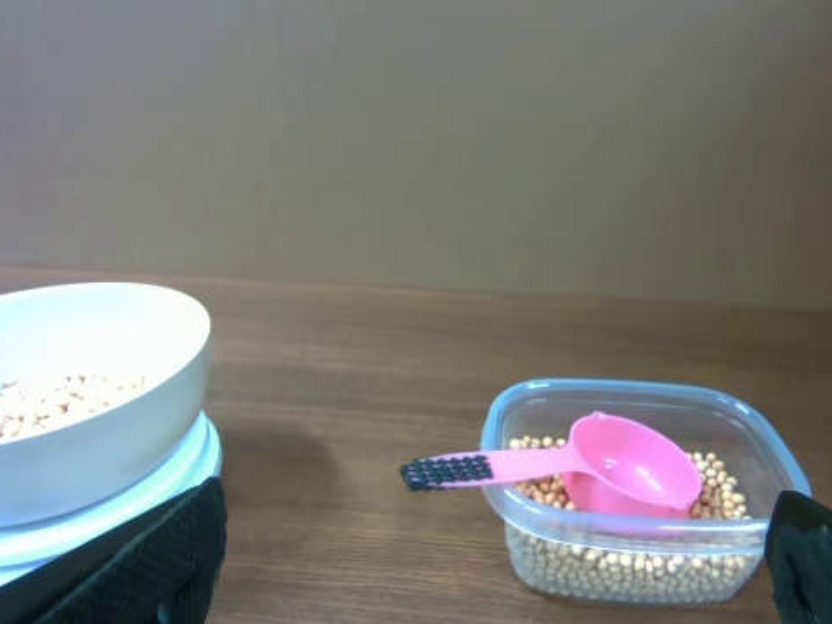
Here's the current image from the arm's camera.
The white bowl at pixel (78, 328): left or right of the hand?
left
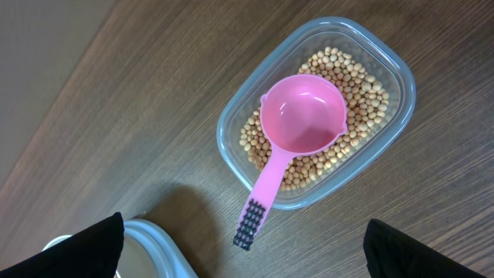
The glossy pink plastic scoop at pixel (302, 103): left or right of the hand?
right
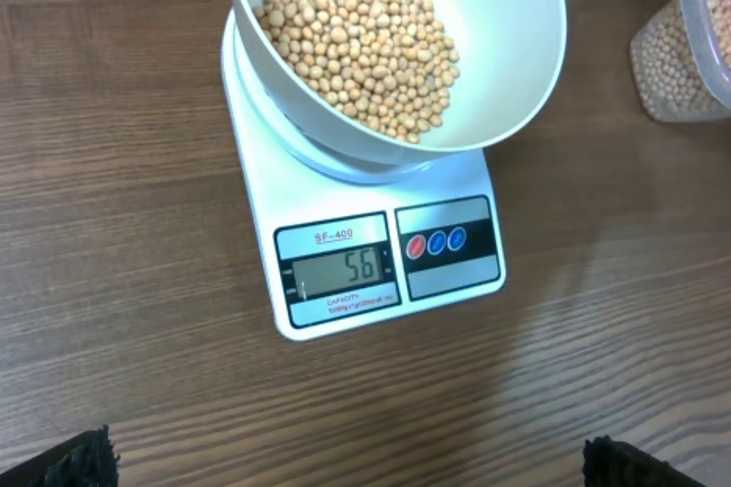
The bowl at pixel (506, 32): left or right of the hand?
right
